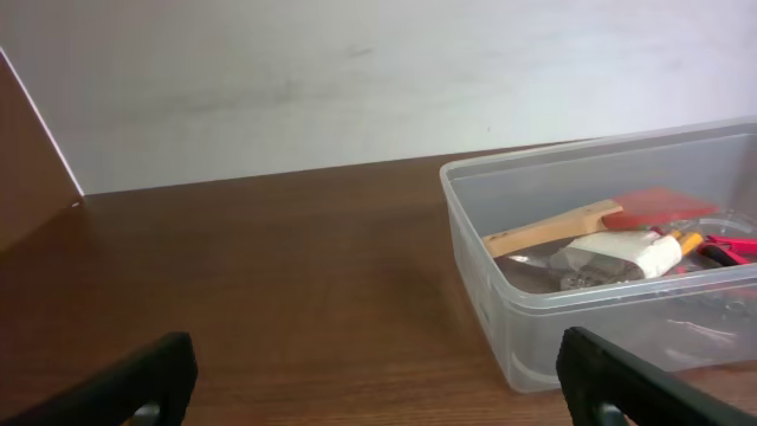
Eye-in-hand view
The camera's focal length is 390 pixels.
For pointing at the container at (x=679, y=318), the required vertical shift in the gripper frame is down.
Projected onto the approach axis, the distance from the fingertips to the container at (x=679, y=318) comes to 9.9 centimeters.
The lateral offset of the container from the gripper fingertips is 17.3 centimeters to the right.
